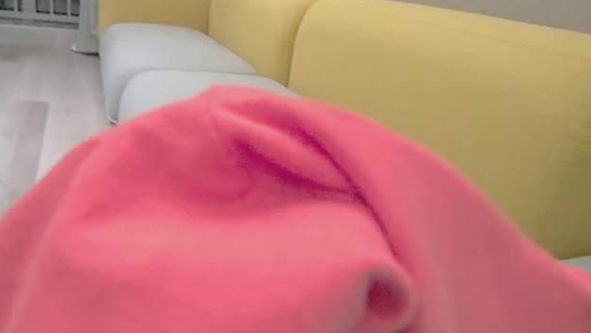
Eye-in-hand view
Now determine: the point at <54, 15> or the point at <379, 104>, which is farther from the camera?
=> The point at <54, 15> is the farther one.
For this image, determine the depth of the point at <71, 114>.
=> I'd estimate 2.03 metres.
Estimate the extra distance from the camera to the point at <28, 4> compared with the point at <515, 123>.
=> 2.34 metres more distance.
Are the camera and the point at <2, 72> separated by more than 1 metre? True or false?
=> True.
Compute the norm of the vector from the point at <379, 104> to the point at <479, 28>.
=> I get 0.31 metres.
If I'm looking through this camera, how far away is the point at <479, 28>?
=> Close to 1.04 metres.
